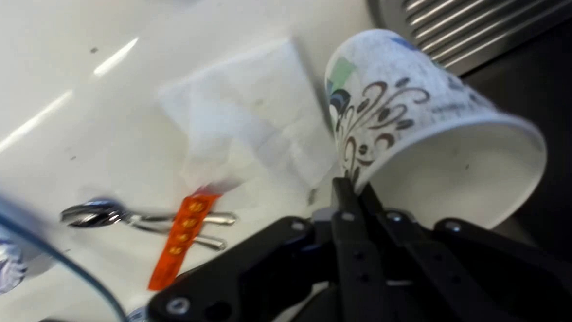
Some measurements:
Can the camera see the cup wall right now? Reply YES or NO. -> YES
